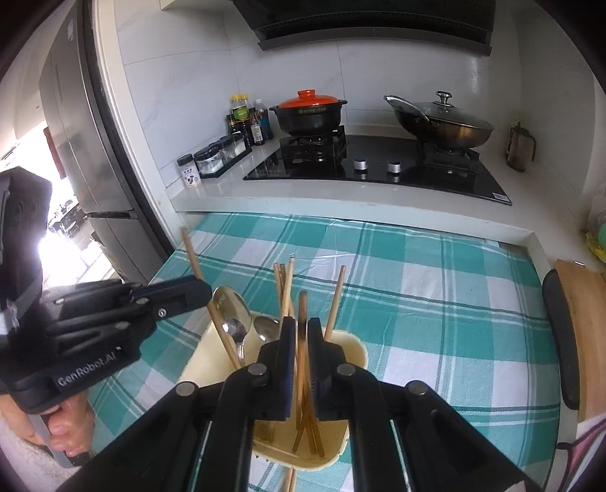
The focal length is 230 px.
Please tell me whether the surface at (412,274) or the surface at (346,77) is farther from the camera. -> The surface at (346,77).
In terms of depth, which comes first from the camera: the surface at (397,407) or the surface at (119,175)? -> The surface at (397,407).
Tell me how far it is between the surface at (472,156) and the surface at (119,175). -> 1.107 metres.
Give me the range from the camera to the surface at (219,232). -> 0.571 metres.
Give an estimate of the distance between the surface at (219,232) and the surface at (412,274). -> 0.461 metres.
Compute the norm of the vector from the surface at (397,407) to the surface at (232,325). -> 0.184 metres.
